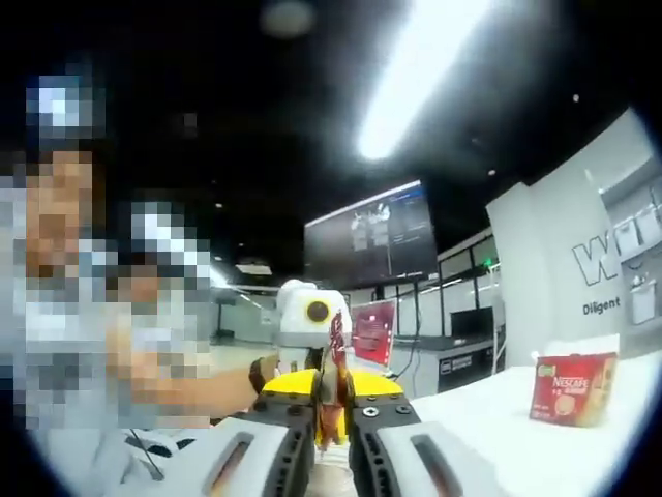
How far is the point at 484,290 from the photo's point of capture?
3.016m

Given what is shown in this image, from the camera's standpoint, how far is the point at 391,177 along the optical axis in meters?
2.211

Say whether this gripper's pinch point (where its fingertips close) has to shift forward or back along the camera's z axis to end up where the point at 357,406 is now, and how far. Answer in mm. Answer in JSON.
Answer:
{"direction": "back", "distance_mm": 54}

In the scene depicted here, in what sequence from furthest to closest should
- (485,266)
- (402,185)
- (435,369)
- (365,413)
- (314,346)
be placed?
(485,266) > (435,369) > (402,185) > (314,346) > (365,413)

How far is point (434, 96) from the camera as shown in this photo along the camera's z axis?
1182 millimetres

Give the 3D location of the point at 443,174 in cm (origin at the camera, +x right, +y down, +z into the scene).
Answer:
(122.3, -102.6, 203.5)

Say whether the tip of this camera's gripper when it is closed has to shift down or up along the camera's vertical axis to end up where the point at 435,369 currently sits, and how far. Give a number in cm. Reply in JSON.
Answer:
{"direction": "down", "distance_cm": 97.6}

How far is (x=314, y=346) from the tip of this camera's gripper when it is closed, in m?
0.109

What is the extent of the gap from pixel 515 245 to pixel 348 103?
93.70 inches

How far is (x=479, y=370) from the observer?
6.259ft

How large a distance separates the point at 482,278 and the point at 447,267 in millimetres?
982

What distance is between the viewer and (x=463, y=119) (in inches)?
51.52

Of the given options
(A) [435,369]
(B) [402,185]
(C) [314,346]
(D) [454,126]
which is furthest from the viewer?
(A) [435,369]

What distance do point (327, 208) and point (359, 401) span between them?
2.913 m

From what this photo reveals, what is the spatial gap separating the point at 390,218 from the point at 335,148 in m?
1.506

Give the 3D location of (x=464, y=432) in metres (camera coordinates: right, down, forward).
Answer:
(0.319, 0.395, 0.340)

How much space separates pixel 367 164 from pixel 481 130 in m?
1.235

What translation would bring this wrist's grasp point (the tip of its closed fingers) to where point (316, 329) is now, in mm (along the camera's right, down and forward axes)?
(-29, 12, 102)

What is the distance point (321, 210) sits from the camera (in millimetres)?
2906

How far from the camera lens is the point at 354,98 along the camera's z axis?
134.3cm

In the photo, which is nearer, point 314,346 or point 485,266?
point 314,346

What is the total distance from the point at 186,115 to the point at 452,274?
15.583 feet

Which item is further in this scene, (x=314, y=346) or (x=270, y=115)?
(x=270, y=115)

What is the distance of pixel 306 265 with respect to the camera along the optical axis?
40.06 inches

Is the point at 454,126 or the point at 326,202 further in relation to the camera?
the point at 326,202

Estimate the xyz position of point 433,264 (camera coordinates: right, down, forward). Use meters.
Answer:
(0.312, -0.009, 0.622)

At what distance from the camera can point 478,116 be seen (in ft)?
4.020
